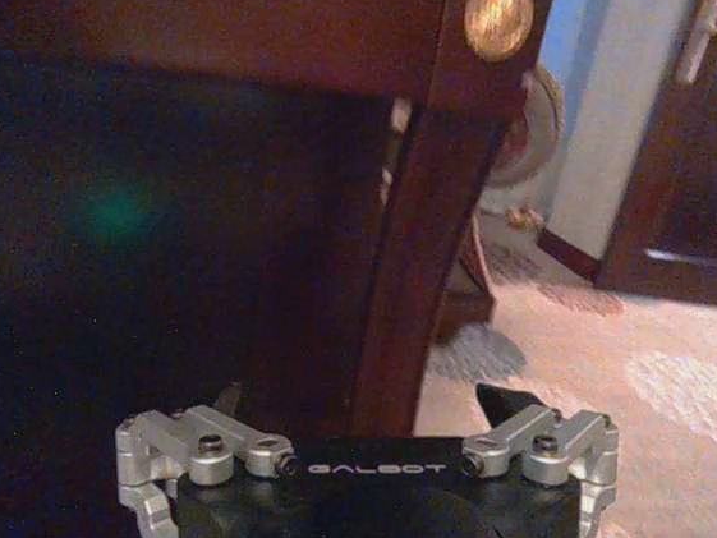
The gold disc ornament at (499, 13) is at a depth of 0.310m.
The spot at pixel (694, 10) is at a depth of 1.667m.
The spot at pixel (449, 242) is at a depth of 0.424m.
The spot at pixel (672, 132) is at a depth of 1.774m.
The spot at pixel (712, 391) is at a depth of 1.376m.
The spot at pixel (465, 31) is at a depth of 0.314m.
